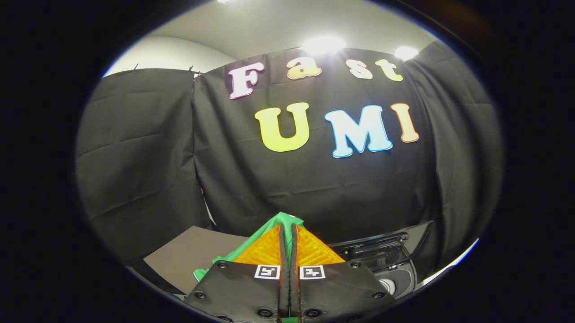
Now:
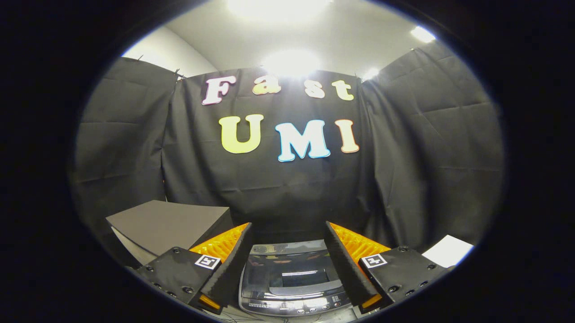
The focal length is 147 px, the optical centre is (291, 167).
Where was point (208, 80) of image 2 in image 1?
[231, 72]
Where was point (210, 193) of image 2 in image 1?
[256, 199]
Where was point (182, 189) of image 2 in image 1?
[224, 197]
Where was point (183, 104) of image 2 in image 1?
[207, 102]
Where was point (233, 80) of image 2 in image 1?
[261, 66]
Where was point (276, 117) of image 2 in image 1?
[324, 105]
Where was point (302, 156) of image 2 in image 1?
[360, 150]
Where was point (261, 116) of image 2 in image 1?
[305, 105]
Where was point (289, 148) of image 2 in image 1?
[345, 140]
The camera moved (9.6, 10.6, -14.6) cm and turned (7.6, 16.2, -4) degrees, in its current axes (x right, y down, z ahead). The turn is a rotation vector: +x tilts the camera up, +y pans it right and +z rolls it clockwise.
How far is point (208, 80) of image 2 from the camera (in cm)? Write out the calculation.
Same point in image 1: (231, 72)
Lens distortion: too large to triangulate
Estimated depth: about 89.9 cm
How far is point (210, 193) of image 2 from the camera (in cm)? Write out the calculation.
Same point in image 1: (256, 199)
Lens distortion: too large to triangulate
Estimated depth: about 91.4 cm
